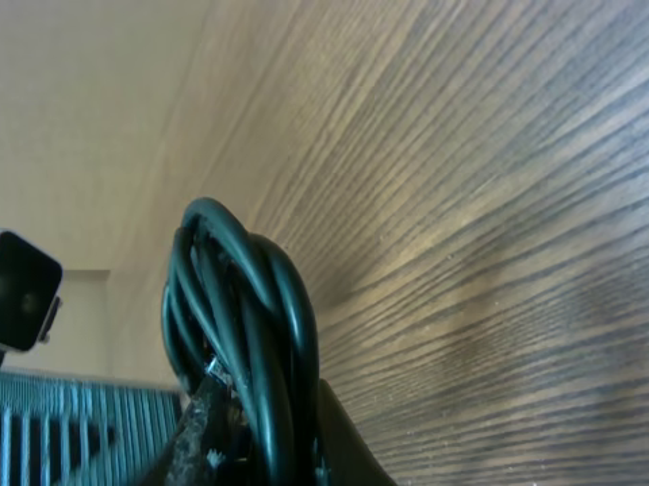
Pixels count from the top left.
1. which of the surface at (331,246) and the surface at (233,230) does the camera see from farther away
The surface at (331,246).
